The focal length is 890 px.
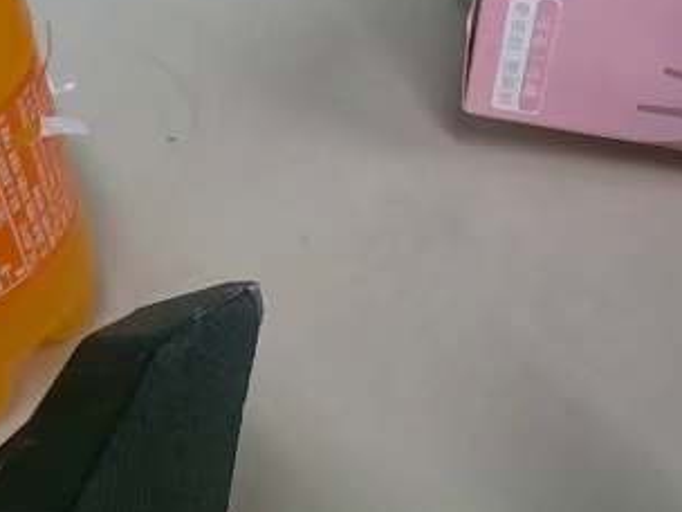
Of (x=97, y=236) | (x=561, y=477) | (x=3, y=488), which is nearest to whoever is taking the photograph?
(x=3, y=488)

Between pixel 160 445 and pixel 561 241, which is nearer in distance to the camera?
pixel 160 445

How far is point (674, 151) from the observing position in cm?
21.3

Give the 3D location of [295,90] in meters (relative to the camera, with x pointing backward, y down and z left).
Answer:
(-0.231, -0.042, 0.011)

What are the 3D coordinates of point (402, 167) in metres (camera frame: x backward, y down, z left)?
(-0.209, -0.021, -0.015)

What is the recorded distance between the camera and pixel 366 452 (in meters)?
0.15

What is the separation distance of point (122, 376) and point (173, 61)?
0.18m

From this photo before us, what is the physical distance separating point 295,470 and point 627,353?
0.07 m

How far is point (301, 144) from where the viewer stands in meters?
0.21

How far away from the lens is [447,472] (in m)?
0.15

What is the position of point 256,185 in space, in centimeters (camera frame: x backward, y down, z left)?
(-20.5, -1.6, 1.8)

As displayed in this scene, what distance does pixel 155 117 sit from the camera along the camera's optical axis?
223 mm

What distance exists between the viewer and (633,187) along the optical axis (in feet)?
0.67

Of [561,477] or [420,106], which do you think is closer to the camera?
[561,477]

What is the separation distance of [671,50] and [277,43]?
4.18 inches

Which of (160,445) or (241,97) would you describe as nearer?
(160,445)

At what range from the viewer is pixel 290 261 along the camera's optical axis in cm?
18.7

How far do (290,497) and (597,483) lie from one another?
2.03 inches

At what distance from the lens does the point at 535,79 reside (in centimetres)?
20.4

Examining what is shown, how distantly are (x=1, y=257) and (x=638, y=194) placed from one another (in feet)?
0.44

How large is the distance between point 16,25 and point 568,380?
110mm

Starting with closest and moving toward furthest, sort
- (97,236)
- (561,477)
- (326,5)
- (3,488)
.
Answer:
(3,488), (561,477), (97,236), (326,5)

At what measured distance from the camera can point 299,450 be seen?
154 mm
